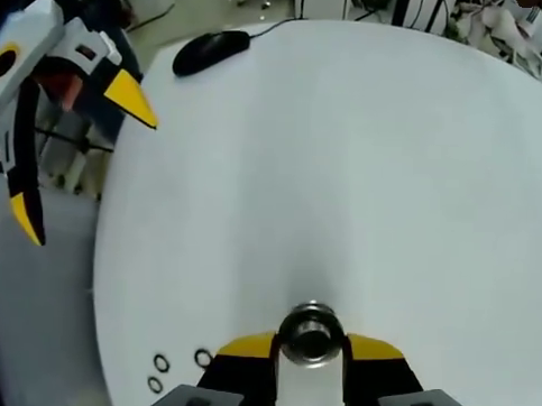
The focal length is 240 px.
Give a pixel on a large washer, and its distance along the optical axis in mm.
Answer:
(310, 333), 103 mm

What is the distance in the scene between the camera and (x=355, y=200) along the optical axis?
0.186 meters

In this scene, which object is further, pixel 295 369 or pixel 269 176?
pixel 269 176

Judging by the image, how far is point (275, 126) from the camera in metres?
0.222

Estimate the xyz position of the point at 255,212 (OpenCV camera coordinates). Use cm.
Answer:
(-1.3, 0.8, 19.5)

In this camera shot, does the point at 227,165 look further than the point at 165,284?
Yes

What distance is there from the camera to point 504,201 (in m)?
0.161

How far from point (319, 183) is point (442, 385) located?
0.212m

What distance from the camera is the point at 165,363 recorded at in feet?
0.531

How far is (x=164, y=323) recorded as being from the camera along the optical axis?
0.574 ft

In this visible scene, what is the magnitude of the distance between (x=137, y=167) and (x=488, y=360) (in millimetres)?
413

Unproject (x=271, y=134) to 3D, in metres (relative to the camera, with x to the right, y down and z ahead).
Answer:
(-0.001, -0.065, 0.220)

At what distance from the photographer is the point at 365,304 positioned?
15.6 centimetres

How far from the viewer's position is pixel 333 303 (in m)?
0.161

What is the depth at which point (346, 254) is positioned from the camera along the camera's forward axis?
17.2 centimetres

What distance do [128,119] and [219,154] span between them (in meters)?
0.172

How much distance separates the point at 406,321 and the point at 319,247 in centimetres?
9.3
